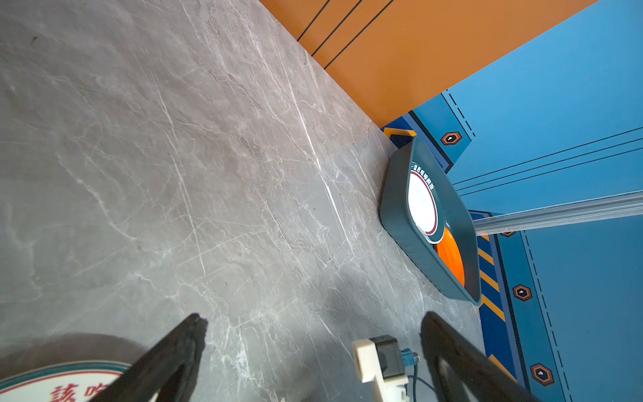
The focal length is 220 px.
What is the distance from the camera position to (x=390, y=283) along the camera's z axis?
43.0 centimetres

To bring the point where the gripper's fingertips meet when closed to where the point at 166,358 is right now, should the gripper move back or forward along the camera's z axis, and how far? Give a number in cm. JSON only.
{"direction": "back", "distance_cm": 2.7}

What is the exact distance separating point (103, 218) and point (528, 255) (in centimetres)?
104.0

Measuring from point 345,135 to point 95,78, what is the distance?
364mm

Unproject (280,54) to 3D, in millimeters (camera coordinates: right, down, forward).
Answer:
(-56, -229, 386)

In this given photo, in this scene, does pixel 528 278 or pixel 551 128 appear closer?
pixel 551 128

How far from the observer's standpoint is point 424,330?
3.76 inches

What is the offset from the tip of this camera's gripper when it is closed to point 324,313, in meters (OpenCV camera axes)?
(0.015, 0.098, 0.215)

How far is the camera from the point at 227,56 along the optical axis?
311 mm

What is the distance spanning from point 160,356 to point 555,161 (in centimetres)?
83.7

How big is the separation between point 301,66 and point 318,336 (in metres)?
0.415

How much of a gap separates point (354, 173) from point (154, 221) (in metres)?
0.334

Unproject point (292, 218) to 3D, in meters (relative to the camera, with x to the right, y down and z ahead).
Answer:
(-0.029, 0.027, 0.315)

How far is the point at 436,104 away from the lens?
50.1cm

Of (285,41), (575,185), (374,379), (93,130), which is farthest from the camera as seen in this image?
(575,185)

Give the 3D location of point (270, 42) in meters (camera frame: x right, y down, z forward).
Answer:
(-0.072, -0.240, 0.374)

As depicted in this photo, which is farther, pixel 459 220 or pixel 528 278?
pixel 528 278

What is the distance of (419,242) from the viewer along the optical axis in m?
0.421

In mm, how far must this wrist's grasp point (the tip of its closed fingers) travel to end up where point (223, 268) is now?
173

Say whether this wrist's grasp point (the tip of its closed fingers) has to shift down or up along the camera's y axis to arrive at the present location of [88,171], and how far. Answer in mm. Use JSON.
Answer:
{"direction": "up", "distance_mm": 71}

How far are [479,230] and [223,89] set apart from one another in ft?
3.135

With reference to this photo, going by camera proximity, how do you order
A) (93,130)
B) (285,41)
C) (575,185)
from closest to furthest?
(93,130), (285,41), (575,185)

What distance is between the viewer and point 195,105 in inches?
10.34

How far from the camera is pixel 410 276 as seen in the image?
0.485m

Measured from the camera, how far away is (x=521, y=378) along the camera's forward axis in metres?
0.629

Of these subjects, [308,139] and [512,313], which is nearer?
[308,139]

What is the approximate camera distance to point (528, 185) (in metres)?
0.656
